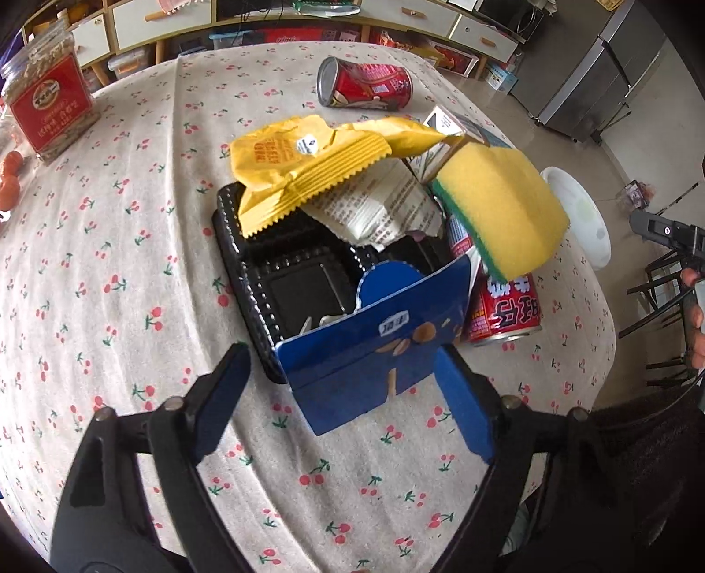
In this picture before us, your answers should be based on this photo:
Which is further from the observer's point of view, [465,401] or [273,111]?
[273,111]

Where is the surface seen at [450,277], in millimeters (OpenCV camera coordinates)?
(44, 0, 102)

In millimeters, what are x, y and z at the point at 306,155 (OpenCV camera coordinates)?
(-19, -66, 137)

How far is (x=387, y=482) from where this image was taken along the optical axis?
0.118 m

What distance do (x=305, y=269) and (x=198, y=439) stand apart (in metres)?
0.084

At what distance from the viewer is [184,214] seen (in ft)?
0.486

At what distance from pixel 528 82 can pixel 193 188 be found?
1879 millimetres

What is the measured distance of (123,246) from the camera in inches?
5.19

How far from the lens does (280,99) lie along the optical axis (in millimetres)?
214

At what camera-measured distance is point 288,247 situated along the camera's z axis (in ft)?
0.414

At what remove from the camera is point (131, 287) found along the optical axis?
0.411 feet

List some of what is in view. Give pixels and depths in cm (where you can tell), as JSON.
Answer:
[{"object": "red label", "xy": [49, 102]}, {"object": "yellow wrapper", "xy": [300, 163]}, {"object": "yellow sponge", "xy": [498, 207], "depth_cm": 9.3}, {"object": "blue snack box", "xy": [375, 348], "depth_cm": 9.8}, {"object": "printed paper wrapper", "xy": [379, 207], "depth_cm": 12.5}, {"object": "red can", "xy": [507, 313], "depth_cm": 12.3}]

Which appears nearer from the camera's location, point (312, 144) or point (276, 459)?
point (276, 459)

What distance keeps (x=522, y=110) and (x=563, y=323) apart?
5.620ft

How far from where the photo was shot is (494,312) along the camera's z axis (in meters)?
0.127

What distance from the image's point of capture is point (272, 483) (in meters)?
0.105

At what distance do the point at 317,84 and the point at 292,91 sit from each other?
0.084 feet

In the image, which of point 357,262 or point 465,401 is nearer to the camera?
point 465,401
